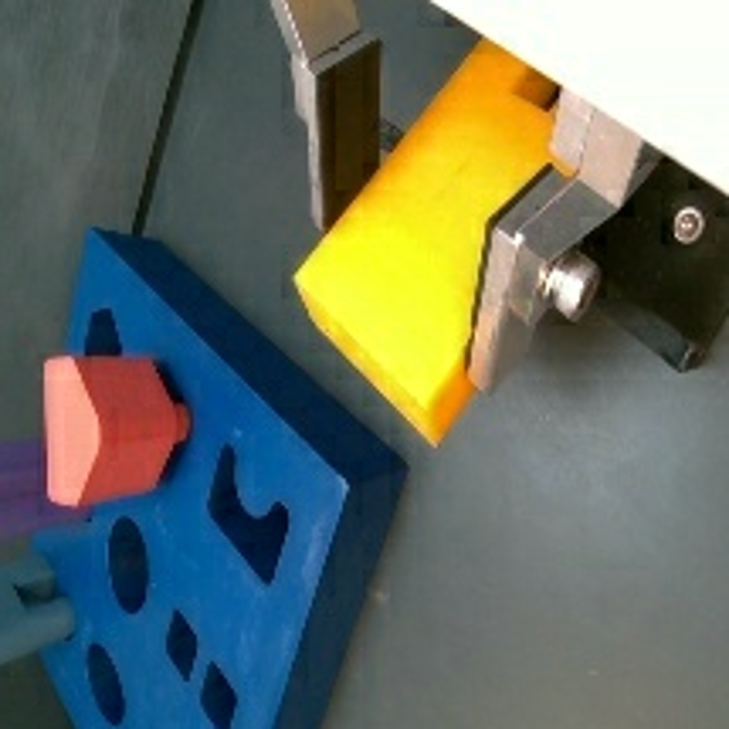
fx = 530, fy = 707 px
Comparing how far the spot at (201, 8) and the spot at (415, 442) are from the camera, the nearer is the spot at (415, 442).
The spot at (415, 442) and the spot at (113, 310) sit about 19.2 cm from each other.
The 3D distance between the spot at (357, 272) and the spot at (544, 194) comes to 5.8 cm.
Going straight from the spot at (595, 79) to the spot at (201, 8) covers 34.0 cm.
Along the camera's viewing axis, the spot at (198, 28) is 35.0 cm out.
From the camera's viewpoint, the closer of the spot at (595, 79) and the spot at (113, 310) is the spot at (595, 79).
